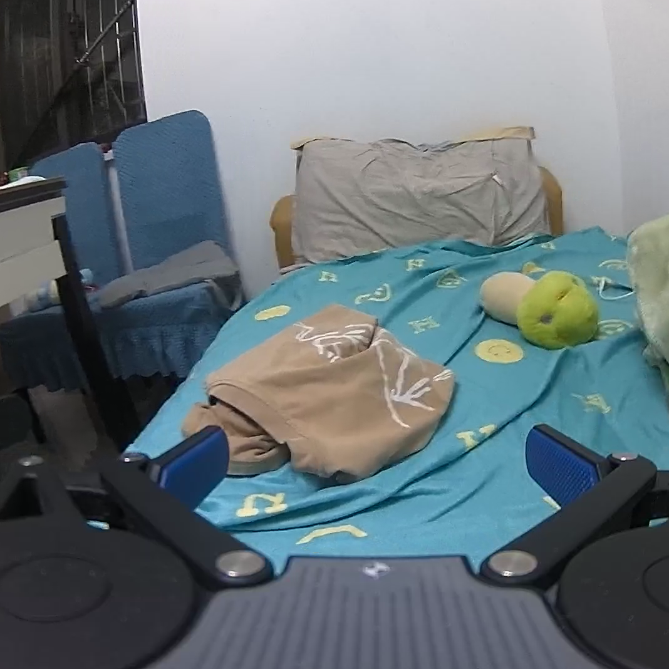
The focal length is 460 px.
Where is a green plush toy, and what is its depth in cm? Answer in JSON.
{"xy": [556, 313], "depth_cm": 60.3}
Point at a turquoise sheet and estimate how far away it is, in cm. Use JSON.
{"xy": [465, 494], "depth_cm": 35.4}
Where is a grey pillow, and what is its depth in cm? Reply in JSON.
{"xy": [364, 197], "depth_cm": 118.5}
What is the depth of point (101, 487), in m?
0.076
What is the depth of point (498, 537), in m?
0.308
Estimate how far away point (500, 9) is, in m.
1.173
